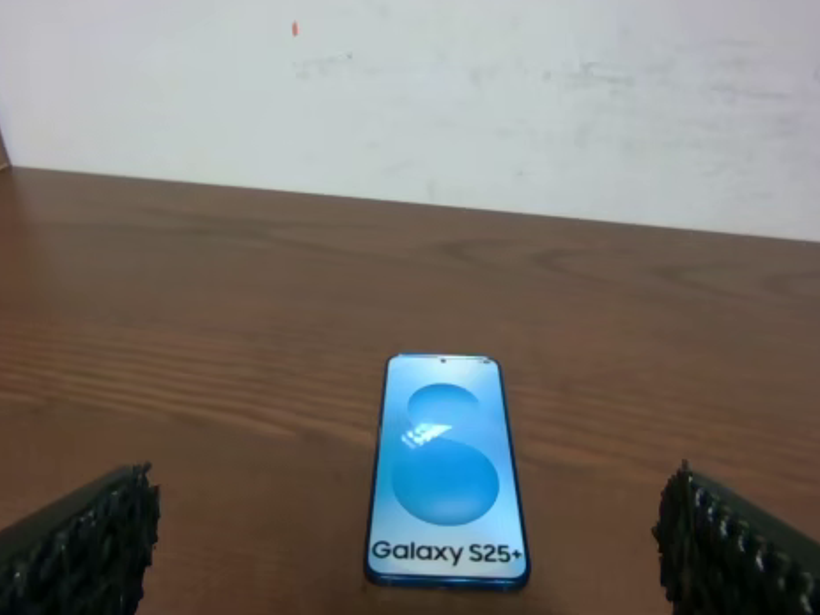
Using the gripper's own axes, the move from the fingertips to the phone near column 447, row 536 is 1.7 cm to the right, 14.8 cm down and 12.2 cm forward.
